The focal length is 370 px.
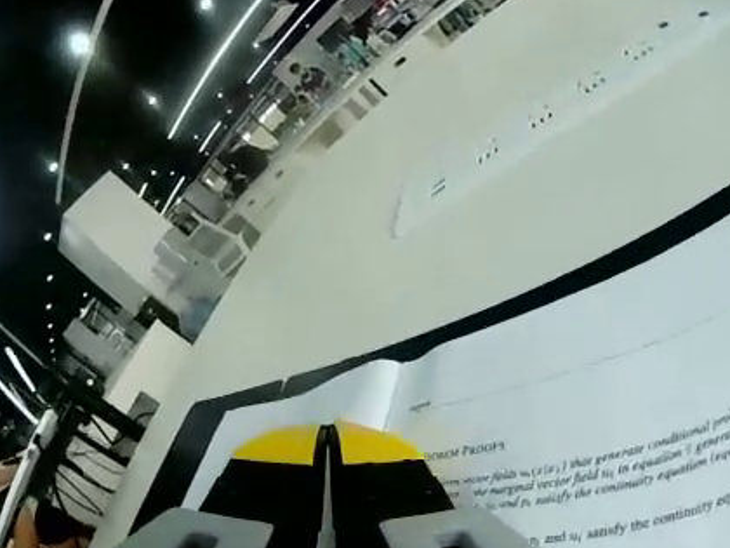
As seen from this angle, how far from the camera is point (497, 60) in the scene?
359mm

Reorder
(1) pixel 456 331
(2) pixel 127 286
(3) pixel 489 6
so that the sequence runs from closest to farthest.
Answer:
(1) pixel 456 331
(3) pixel 489 6
(2) pixel 127 286

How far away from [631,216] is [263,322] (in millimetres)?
335

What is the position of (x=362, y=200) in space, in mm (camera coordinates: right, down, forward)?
(-2, -78, 389)

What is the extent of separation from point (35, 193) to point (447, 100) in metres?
4.477

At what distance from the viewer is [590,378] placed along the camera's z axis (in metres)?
0.084

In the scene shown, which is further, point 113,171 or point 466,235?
point 113,171

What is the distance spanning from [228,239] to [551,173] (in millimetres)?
3040

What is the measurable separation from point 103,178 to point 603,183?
5260mm

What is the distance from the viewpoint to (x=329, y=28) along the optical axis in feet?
13.861

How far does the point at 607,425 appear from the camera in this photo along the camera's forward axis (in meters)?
0.071

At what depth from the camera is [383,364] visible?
0.519ft

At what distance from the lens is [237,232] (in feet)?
9.822

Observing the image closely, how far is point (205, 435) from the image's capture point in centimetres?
27.5

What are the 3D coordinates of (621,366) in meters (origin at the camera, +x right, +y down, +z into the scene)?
(0.069, 0.024, 0.078)

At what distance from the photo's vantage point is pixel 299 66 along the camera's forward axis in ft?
14.796

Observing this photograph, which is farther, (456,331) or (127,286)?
(127,286)
